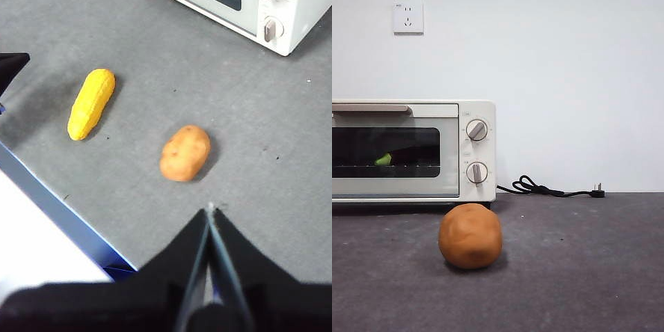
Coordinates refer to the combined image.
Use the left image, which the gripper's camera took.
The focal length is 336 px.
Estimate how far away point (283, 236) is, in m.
0.463
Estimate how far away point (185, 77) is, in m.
0.592
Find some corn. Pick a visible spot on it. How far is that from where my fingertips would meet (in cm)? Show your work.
Where the fingertips would meet: at (210, 216), depth ≈ 13.4 cm
Corn: at (91, 102), depth ≈ 53.7 cm
Forward = object depth − fingertip depth = 53.7 − 13.4 = 40.3 cm
Right of the fingertips ≈ -18.9 cm
Down from the fingertips ≈ -10.4 cm
Straight-line distance = √(forward² + right² + down²) = √(40.3² + (-18.9)² + (-10.4)²) = 45.7 cm
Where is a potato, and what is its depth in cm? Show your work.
Location: (184, 153)
Edges: (169, 179), (200, 128)
Size in pixels = √((200 − 169)² + (179 − 128)²) = 60 px
Actual size ≈ 8.8 cm
Distance = focal length × actual size / size in pixels = 336 × 8.8 / 60 = 49.3 cm
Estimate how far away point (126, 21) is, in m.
0.659
